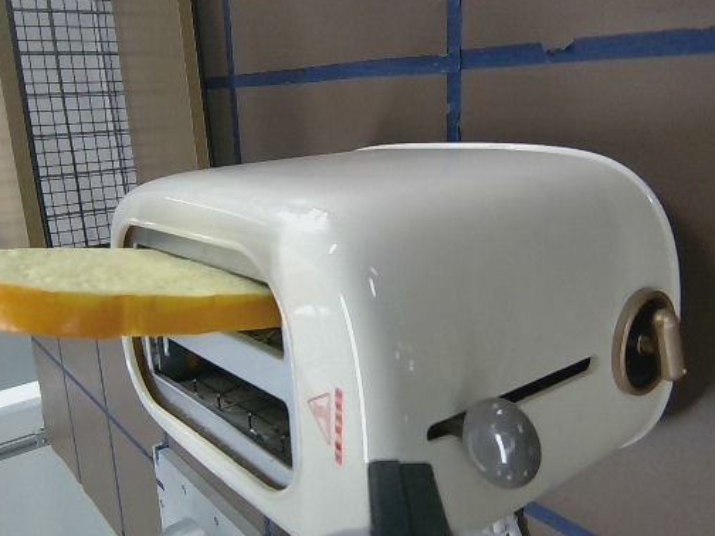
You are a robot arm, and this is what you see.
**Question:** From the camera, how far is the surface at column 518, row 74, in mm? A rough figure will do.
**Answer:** 317 mm.

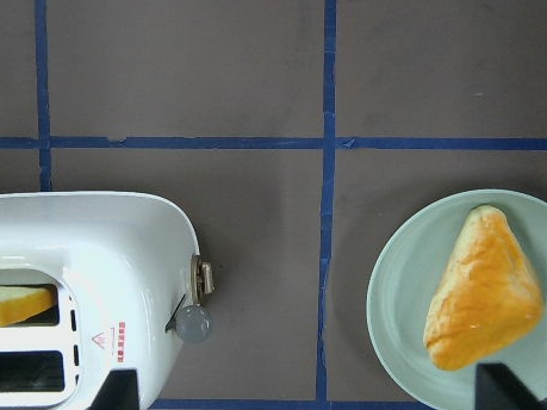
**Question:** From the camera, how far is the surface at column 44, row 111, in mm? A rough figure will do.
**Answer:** 468 mm.

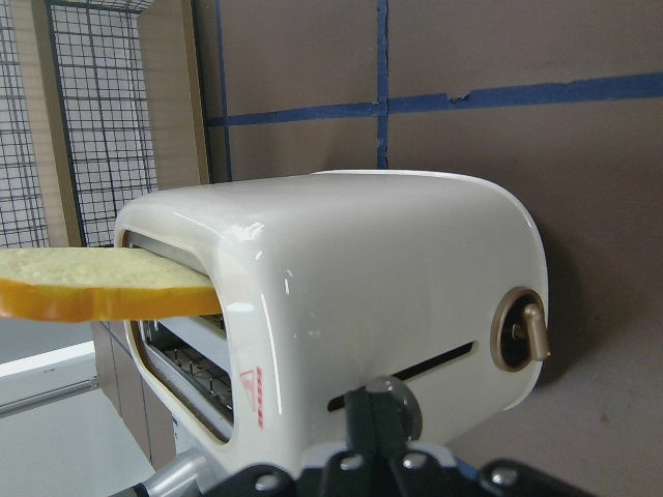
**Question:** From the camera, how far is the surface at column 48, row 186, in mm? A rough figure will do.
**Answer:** 512 mm.

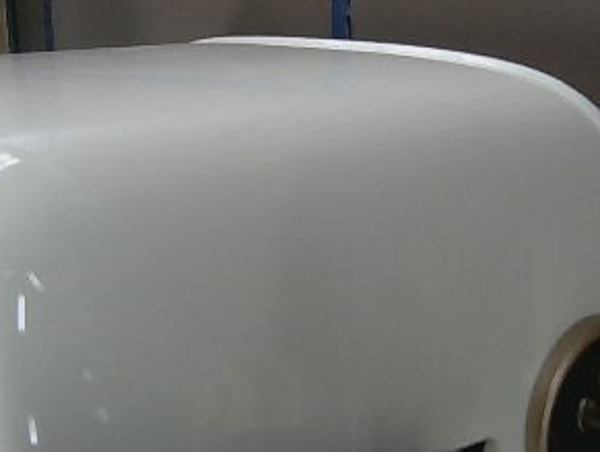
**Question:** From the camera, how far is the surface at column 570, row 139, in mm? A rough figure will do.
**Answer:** 205 mm.

